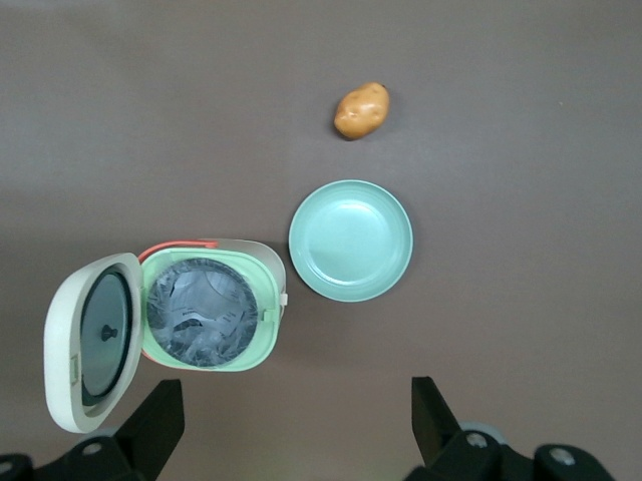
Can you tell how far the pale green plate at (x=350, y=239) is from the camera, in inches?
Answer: 25.4 in
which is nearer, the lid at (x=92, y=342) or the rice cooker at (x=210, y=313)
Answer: The lid
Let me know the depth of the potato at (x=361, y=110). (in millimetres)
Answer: 572 mm
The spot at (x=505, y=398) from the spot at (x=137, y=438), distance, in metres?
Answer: 0.724 m
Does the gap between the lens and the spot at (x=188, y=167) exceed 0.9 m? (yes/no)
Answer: No
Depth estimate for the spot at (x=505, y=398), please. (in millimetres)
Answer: 684 mm
